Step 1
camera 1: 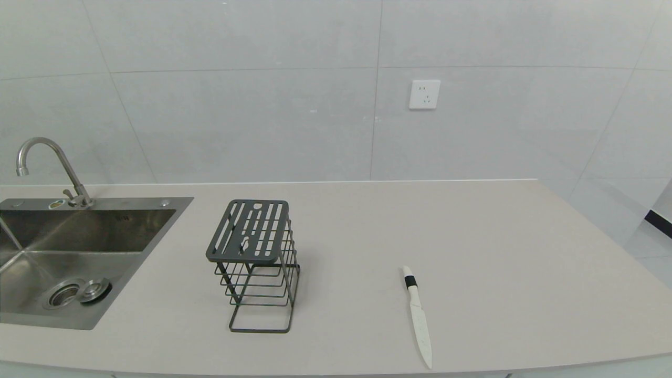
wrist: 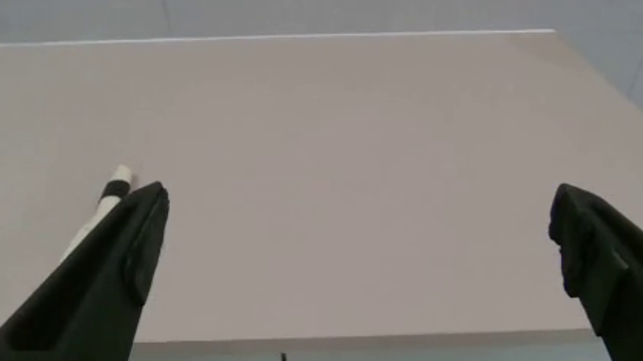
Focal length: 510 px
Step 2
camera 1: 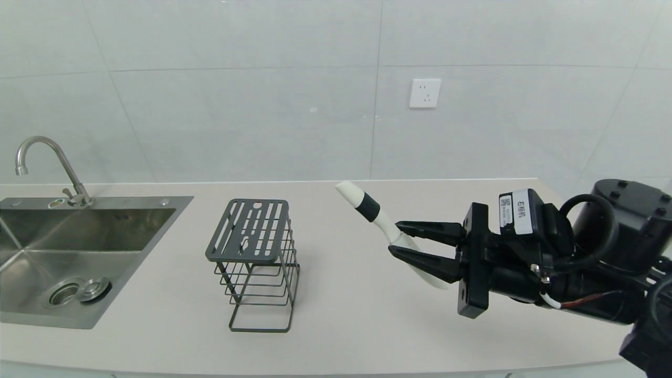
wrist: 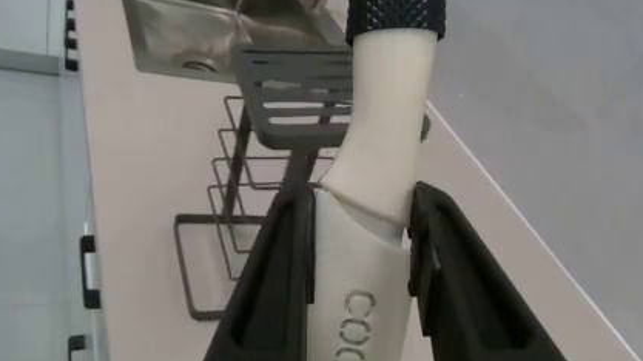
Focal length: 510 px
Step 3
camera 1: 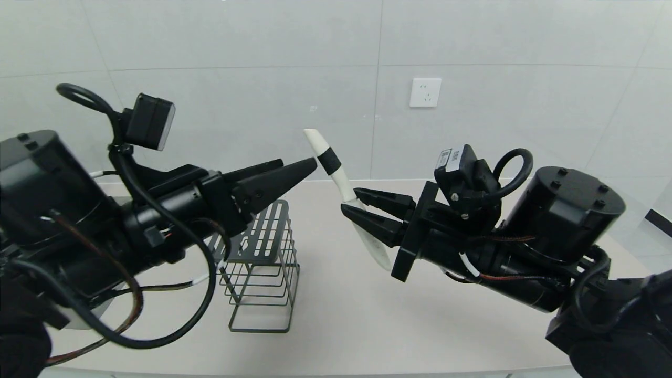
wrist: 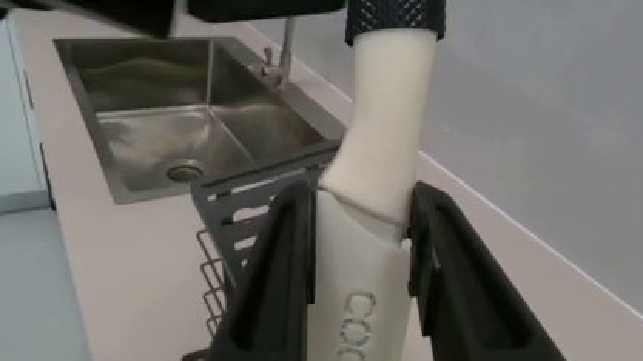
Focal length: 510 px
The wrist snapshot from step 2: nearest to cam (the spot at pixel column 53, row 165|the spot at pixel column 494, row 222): the spot at pixel column 494, row 222
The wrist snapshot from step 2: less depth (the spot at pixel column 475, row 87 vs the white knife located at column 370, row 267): the white knife located at column 370, row 267
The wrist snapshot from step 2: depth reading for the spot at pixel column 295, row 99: 34.8 cm
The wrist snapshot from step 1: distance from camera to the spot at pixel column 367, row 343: 36.7 cm
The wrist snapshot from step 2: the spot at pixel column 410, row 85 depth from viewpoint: 10.8 cm
